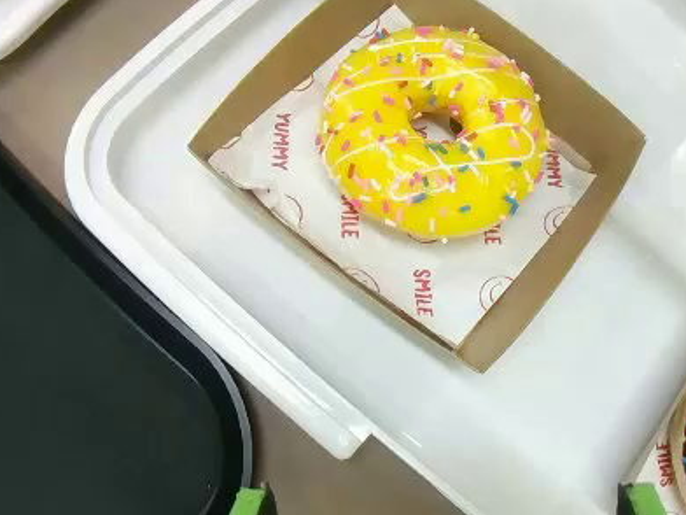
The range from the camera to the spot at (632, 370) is 24.9 cm.
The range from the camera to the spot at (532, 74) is 25.9 cm.
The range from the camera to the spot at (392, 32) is 25.4 cm.
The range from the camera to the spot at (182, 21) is 26.2 cm.
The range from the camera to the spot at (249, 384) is 24.9 cm.
